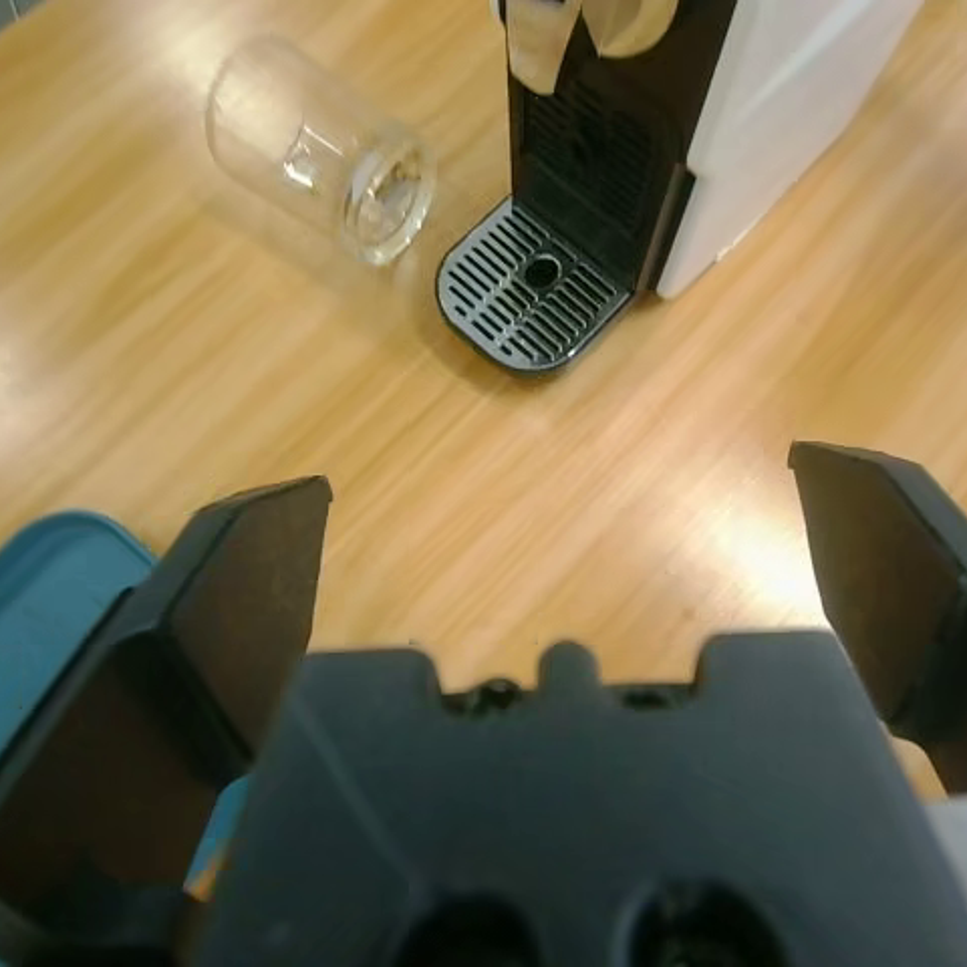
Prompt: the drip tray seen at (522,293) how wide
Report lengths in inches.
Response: 3.2 in.

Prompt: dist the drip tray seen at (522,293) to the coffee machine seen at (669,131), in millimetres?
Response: 108 mm.

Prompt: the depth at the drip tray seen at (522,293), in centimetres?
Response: 30.0 cm.

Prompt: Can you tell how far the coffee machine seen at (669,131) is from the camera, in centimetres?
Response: 21.2 cm.

